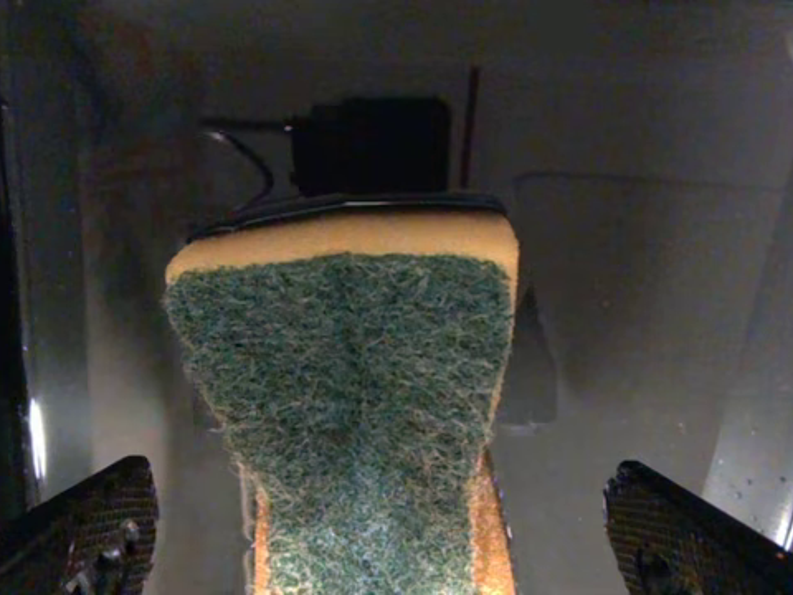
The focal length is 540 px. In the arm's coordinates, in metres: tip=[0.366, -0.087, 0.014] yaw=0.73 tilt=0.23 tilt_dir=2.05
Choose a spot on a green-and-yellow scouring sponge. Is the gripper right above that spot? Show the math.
Green-and-yellow scouring sponge: at (344, 380)
Spot straight below the gripper: (375, 487)
Gap right in the image ~ -0.005 m
Gap up in the image ~ 0.026 m
Image right, in the arm's axes = (cos(yaw), sin(yaw)) = (cos(0.73), sin(0.73)) = (0.745, 0.667)
Image up, in the arm's axes = (-sin(yaw), cos(yaw)) = (-0.667, 0.745)
Move = gap right * image right + gap up * image up = -0.005 * (0.745, 0.667) + 0.026 * (-0.667, 0.745) = (-0.021, 0.016) m
New position = tip + move = (0.366, -0.087) + (-0.021, 0.016) = (0.345, -0.071) m
Length of the move = sqrt((-0.021)**2 + 0.016**2) = 0.026 m
Lined up (within 0.02 m)? 0.026 >= 0.02, so no
